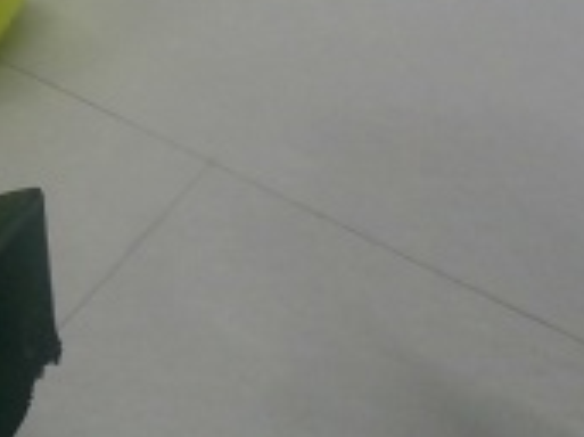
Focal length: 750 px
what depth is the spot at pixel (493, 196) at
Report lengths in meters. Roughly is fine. 0.16 m
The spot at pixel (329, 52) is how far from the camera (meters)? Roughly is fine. 0.19 m
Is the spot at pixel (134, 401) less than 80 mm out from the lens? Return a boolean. False
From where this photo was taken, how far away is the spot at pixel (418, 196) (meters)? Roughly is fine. 0.16 m
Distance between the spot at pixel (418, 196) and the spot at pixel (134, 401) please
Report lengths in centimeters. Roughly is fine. 7 cm
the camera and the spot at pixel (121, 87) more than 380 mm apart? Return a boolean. False
